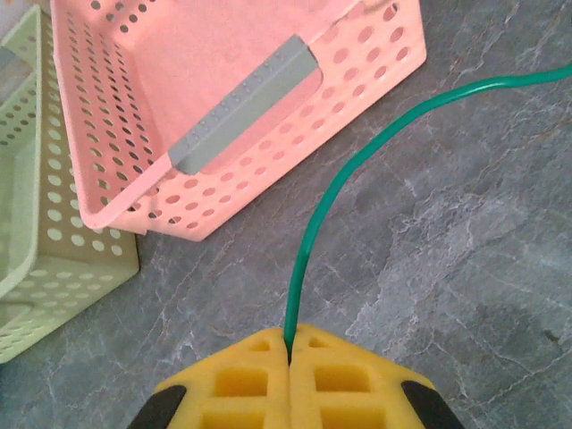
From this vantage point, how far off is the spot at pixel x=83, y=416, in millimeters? 262 mm
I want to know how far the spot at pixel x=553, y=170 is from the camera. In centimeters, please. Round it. 16 cm
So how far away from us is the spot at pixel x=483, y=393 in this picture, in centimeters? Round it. 15 cm
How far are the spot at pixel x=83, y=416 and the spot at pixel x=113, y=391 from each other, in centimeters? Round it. 4 cm
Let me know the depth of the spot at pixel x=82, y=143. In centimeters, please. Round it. 22 cm
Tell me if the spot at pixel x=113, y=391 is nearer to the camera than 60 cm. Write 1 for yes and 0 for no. 1
